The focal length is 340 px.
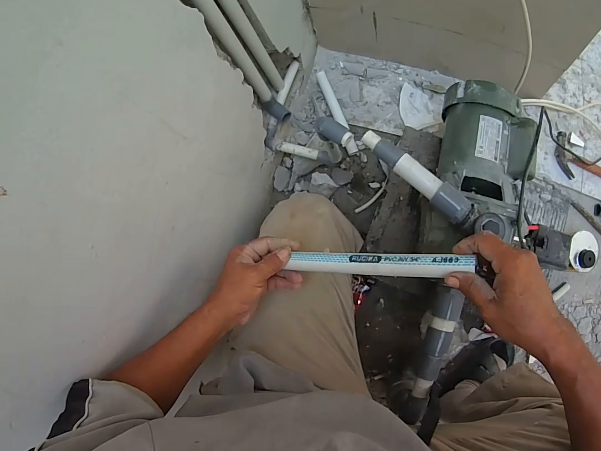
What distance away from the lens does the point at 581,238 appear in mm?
579

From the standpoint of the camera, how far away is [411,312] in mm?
733

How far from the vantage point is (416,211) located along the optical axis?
0.658 meters

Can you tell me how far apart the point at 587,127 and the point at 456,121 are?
20.42 inches

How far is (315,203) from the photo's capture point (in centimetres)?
62.7

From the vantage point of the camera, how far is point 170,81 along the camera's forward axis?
371 millimetres

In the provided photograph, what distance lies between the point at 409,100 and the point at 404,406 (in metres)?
0.675

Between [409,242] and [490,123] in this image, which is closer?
[490,123]

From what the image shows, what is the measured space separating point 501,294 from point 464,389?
448mm

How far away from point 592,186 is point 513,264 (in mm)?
671

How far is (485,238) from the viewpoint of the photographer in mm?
302

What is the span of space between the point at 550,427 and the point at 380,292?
49.8 centimetres

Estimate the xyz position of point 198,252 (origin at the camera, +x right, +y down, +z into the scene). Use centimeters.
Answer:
(-17.8, 4.8, 57.5)

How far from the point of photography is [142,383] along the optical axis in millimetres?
351

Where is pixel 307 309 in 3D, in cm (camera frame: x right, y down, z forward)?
(1.0, 13.2, 52.5)

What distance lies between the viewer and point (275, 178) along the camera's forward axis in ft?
2.645

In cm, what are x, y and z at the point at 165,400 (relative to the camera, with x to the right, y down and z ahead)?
(-17.3, 22.1, 36.6)

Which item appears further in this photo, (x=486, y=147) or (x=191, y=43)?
(x=486, y=147)

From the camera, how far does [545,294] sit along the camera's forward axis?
25.4 cm

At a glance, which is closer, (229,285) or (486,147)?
(229,285)

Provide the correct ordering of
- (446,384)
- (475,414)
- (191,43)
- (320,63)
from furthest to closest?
(320,63) > (446,384) > (475,414) > (191,43)

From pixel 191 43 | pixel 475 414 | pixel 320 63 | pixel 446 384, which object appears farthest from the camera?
pixel 320 63

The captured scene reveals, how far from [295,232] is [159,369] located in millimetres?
323
